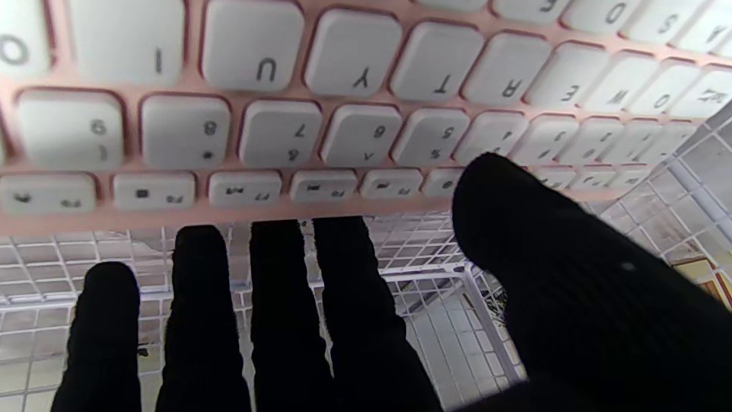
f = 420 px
### Please report the distance between the lens and the point at x=467, y=141. Measure in inches.
Approximately 4.1 inches.

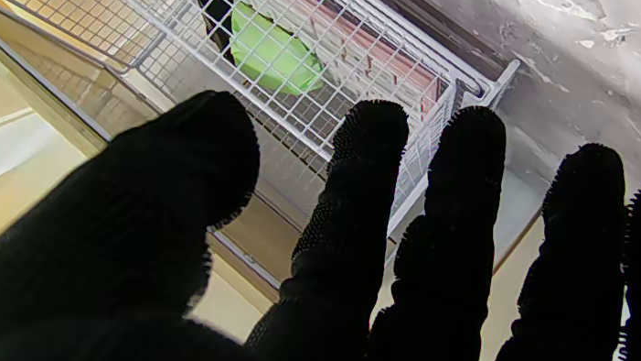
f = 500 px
### Please report the distance between the lens and the point at x=24, y=186. Measure in inches.
Approximately 24.0 inches.

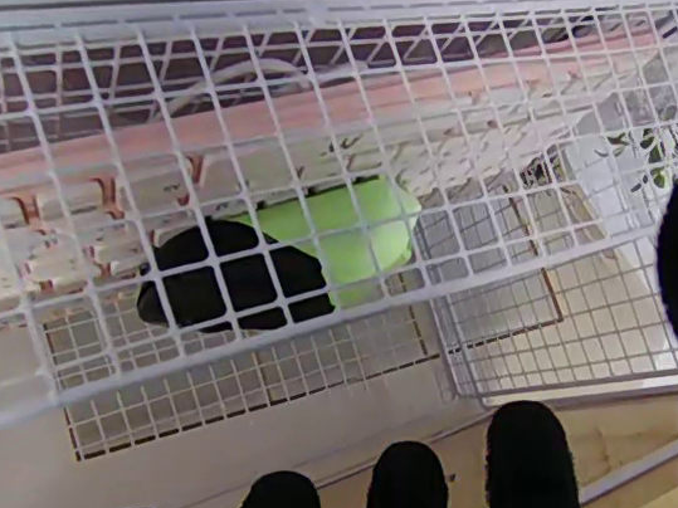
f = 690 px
### Please report the distance between the lens and the point at x=632, y=3. Measure in inches.
Approximately 9.1 inches.

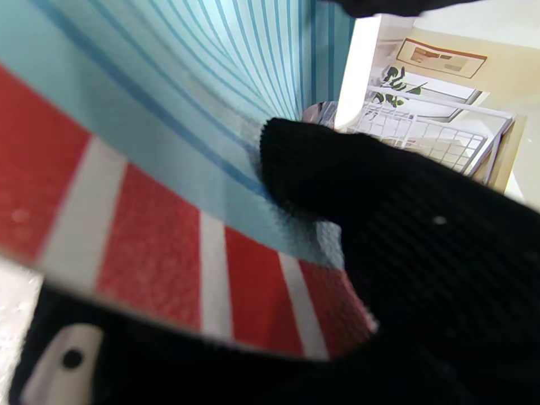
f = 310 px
### Please report the distance between the lens and the point at x=422, y=61. Measure in inches.
Approximately 28.0 inches.

